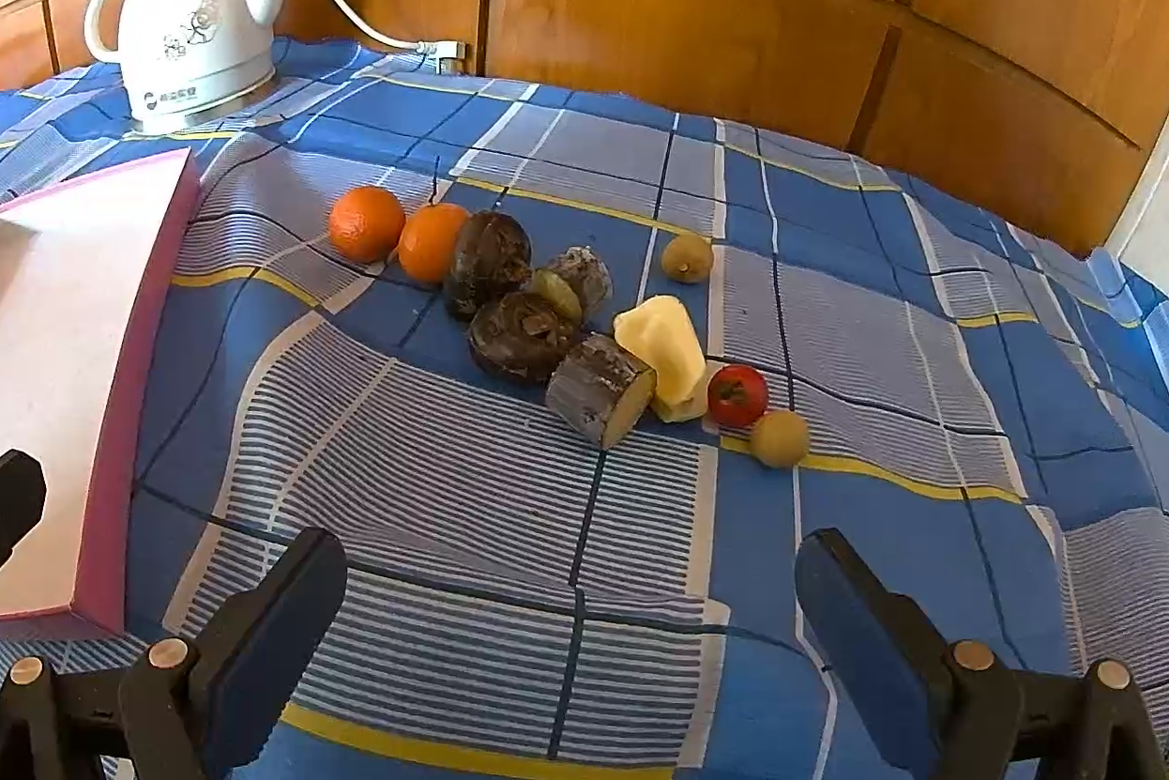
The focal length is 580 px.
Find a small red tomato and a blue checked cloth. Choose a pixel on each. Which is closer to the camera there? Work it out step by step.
Small red tomato: pixel (735, 391), depth ≈ 22.2 cm
Blue checked cloth: pixel (569, 701), depth ≈ 13.6 cm
Comparison: 13.6 < 22.2
Answer: blue checked cloth
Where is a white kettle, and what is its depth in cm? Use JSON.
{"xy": [198, 15], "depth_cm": 33.3}
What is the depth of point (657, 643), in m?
0.144
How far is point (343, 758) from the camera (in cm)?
11.9
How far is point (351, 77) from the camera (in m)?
0.476
